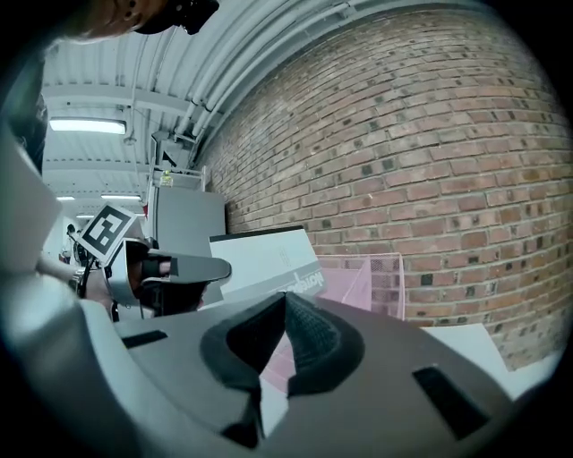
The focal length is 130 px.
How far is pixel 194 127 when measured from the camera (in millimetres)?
1179

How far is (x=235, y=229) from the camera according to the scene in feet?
3.34

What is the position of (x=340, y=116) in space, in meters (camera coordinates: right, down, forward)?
(0.232, -0.480, 0.467)

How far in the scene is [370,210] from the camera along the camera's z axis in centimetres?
43.0

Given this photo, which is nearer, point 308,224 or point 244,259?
point 244,259

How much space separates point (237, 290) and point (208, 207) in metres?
0.91

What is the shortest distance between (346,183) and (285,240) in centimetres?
38.2

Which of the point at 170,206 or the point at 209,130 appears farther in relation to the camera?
the point at 209,130

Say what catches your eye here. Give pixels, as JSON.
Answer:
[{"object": "organizer", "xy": [363, 274]}]

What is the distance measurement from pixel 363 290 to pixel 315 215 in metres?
0.37

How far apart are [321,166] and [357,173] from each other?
159mm

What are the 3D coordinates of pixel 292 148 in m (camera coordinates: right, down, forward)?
(0.027, -0.406, 0.642)

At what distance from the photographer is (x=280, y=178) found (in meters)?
0.70

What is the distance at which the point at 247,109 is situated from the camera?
36.57 inches

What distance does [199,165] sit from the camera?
180.3 cm

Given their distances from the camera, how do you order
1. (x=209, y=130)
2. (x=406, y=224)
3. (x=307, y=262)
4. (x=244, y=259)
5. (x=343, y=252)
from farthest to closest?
(x=209, y=130) > (x=343, y=252) > (x=406, y=224) > (x=307, y=262) > (x=244, y=259)

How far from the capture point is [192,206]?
80.4 centimetres

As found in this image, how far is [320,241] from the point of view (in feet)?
1.84
